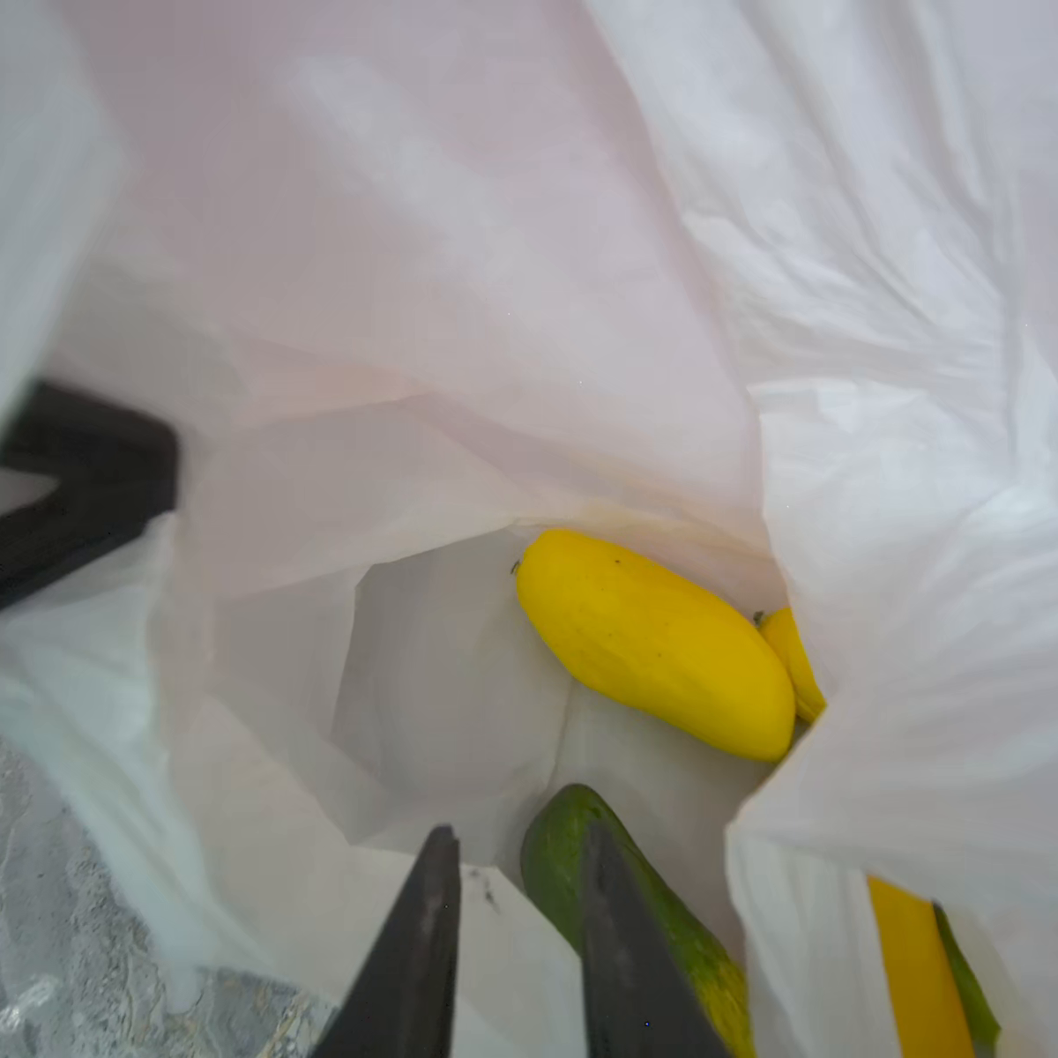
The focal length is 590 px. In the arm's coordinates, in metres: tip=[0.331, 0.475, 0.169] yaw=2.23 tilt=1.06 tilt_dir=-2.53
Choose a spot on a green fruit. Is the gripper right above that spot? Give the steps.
Green fruit: pixel (551, 852)
Where the gripper would land: (475, 904)
Offset right in the image ≈ 0.024 m
Offset up in the image ≈ 0.013 m
Image right, in the arm's axes = (cos(yaw), sin(yaw)) = (cos(2.23), sin(2.23)) = (-0.612, 0.790)
Image up, in the arm's axes = (-sin(yaw), cos(yaw)) = (-0.790, -0.612)
Move = offset right × image right + offset up × image up = 0.024 × (-0.612, 0.790) + 0.013 × (-0.790, -0.612) = (-0.025, 0.011) m
Goal = tip + move = (0.331, 0.475) + (-0.025, 0.011) = (0.306, 0.486) m
Distance to move = √((-0.025)² + 0.011²) = 0.027 m
Lined up (within 0.02 m)? 0.027 ≥ 0.02, so no
